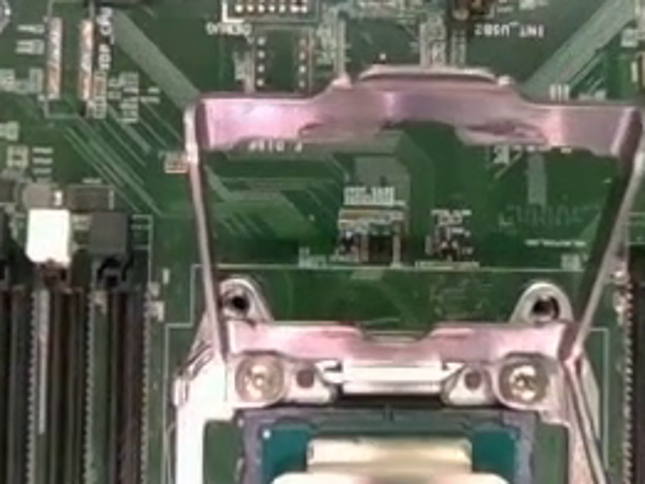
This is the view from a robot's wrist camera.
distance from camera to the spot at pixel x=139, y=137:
18 centimetres
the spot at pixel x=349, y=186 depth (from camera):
18 centimetres
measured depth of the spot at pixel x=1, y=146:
18 centimetres
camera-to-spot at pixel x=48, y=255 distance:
16 centimetres
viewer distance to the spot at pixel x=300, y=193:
18 centimetres
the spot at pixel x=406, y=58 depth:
18 centimetres
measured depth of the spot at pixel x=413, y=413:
17 centimetres
